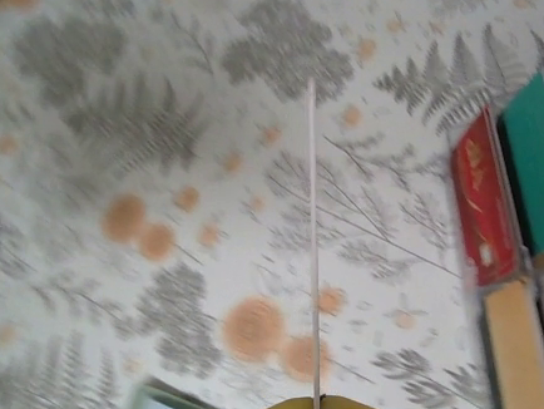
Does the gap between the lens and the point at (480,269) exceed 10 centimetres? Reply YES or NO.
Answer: YES
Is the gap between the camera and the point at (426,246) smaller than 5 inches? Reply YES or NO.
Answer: NO
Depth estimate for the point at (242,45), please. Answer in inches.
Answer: 16.5 inches
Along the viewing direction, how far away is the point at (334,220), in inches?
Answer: 12.8 inches
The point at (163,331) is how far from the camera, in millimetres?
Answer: 340 millimetres
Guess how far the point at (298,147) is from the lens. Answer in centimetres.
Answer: 35.8 centimetres
